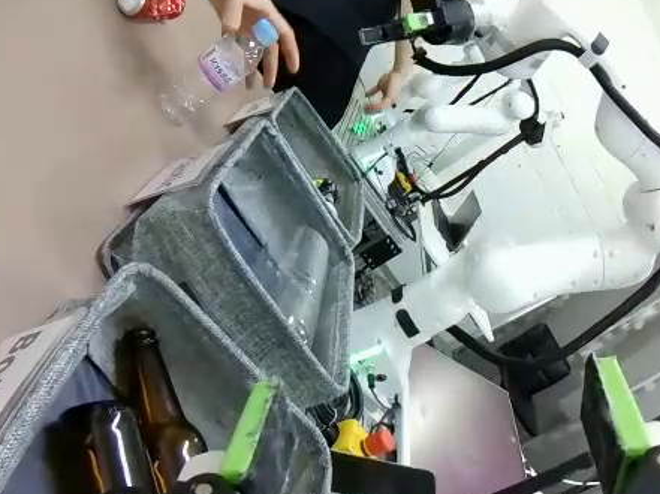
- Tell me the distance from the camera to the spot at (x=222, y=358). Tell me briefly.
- Depth: 0.39 m.
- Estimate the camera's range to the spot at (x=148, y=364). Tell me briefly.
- Estimated at 0.37 m.
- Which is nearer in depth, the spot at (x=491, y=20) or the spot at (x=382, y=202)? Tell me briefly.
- the spot at (x=491, y=20)
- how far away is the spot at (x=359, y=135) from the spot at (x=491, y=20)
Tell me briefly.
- Just about 1.37 m.
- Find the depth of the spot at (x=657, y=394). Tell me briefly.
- About 2.73 m.
